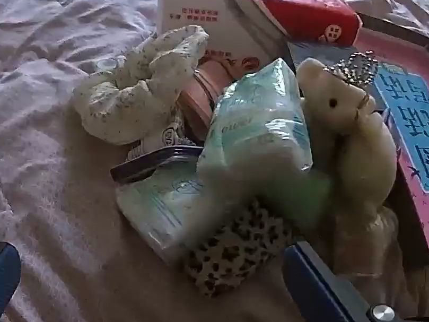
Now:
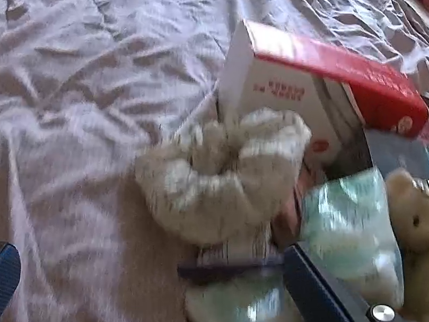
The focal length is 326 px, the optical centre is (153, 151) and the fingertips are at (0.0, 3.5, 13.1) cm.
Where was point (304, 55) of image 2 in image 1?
out of view
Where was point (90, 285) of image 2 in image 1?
[37, 193]
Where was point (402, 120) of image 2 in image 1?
[329, 28]
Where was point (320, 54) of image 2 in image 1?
out of view
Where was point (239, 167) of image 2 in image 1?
[151, 76]
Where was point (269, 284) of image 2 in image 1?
[188, 173]
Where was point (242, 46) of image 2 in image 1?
out of view
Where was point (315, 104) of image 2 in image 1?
[232, 23]
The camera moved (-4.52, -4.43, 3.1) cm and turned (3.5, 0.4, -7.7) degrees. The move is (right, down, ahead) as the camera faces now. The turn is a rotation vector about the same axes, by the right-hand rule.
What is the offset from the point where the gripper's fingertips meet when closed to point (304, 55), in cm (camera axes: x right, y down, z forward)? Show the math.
Match in image 1: out of view, so can't triangulate
Depth ≈ 21.5 cm
Right of the camera ≈ 11.1 cm
Down from the camera ≈ -7.1 cm
From the fingertips = (right, down, depth) - fingertips = (11.1, -7.1, 21.5) - (0.0, 3.5, 13.1) = (11.1, -10.6, 8.4) cm
Between the fingers? no
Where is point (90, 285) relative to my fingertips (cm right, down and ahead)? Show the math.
Match in image 1: (37, 193)
Lens distortion: too large to triangulate
Depth ≈ 16.7 cm
Right of the camera ≈ -3.5 cm
Down from the camera ≈ 7.3 cm
From the fingertips = (right, down, depth) - fingertips = (-3.5, 7.3, 16.7) - (0.0, 3.5, 13.1) = (-3.5, 3.8, 3.6) cm
Between the fingers? no
